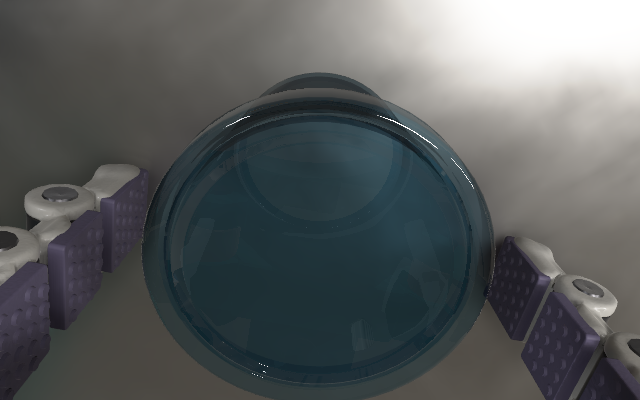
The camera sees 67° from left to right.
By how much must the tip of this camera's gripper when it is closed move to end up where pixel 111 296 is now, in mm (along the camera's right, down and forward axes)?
(-71, 20, 13)

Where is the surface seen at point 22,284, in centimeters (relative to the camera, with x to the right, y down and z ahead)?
(-5.3, 1.5, 8.7)

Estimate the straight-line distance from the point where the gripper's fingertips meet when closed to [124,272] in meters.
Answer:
0.067

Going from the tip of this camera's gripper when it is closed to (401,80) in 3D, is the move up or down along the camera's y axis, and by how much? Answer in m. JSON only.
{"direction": "up", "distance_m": 0.045}

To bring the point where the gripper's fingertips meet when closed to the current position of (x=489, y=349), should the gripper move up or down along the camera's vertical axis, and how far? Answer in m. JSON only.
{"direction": "down", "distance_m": 0.041}

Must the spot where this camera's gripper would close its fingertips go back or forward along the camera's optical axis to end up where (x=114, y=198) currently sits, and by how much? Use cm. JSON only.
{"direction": "back", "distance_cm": 2.7}

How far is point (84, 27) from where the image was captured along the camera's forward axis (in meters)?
0.128

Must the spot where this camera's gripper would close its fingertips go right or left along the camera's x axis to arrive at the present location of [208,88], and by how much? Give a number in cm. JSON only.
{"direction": "left", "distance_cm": 3.2}

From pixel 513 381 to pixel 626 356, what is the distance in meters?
0.081

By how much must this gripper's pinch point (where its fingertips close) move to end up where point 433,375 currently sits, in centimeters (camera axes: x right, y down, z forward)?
(4.0, 5.2, 2.6)

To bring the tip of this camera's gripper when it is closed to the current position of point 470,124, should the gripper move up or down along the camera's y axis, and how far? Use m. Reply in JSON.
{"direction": "up", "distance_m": 0.033}

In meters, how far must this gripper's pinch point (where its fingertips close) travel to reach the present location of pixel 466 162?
0.048

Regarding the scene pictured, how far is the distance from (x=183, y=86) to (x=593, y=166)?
12.1 cm

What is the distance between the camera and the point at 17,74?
0.436 feet

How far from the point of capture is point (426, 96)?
135 millimetres

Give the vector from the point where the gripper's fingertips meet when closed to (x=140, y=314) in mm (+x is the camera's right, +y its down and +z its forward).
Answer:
(-63, 27, 16)

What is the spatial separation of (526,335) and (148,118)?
12.4 cm

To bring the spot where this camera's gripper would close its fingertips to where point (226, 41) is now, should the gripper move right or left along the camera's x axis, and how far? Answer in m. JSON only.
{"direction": "left", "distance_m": 0.027}

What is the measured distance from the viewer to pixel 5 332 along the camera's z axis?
0.273 feet

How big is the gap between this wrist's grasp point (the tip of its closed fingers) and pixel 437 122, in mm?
48
